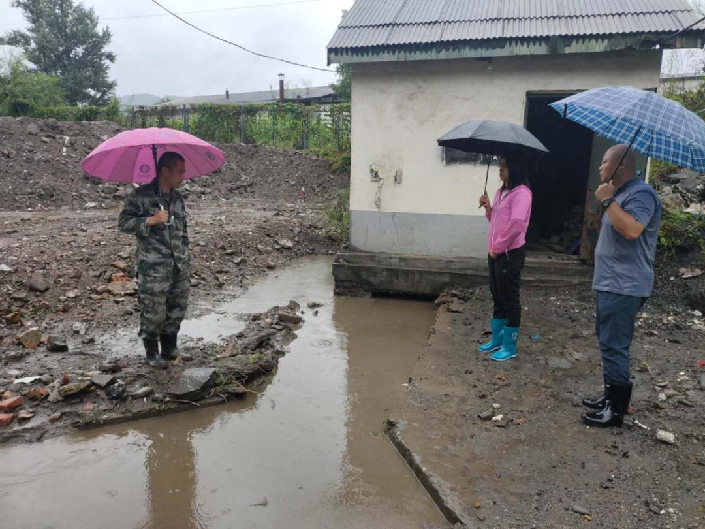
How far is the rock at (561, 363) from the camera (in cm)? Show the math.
Endpoints: (546, 361), (572, 364)
Real size ≈ 23.5 cm
Size in the image = √((572 - 546)² + (364 - 361)²) = 26 px
Focal length ≈ 530 px
Distance = focal length × real size / size in the image = 530 × 23.5 / 26 = 479.0 cm
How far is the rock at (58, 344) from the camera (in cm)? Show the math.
Endpoints: (45, 344), (67, 344)
Real size ≈ 21.2 cm
Size in the image = 67 - 45 = 22 px
Distance = focal length × real size / size in the image = 530 × 21.2 / 22 = 510.7 cm
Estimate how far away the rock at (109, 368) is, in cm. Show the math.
Endpoints: (98, 368), (121, 368)
Real size ≈ 20.0 cm
Size in the image = 121 - 98 = 23 px
Distance = focal length × real size / size in the image = 530 × 20.0 / 23 = 460.9 cm
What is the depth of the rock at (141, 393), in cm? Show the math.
Endpoints: (130, 396), (153, 388)
Real size ≈ 19.3 cm
Size in the image = √((153 - 130)² + (396 - 388)²) = 24 px
Distance = focal length × real size / size in the image = 530 × 19.3 / 24 = 426.2 cm
